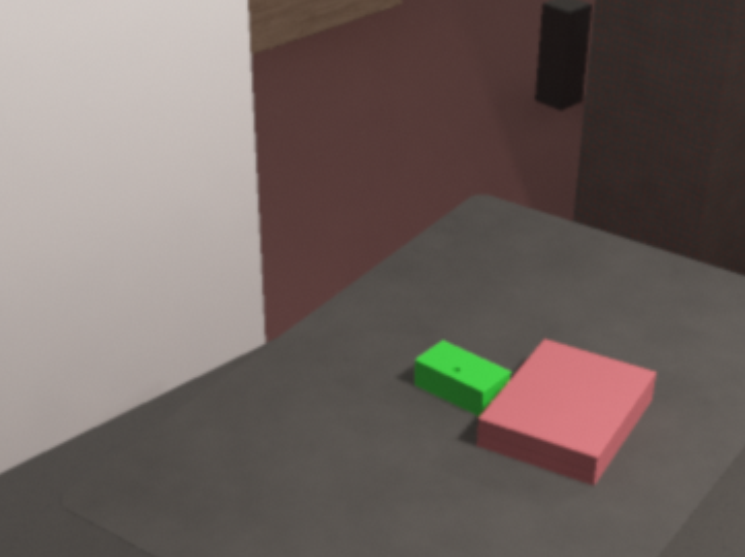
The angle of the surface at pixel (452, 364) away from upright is 88 degrees.
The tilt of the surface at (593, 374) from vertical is 90 degrees.
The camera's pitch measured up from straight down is 59 degrees.
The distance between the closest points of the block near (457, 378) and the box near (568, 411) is 0.6 cm.
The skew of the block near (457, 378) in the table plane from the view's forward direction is 50 degrees.
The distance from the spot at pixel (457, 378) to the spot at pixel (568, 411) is 9.7 cm.
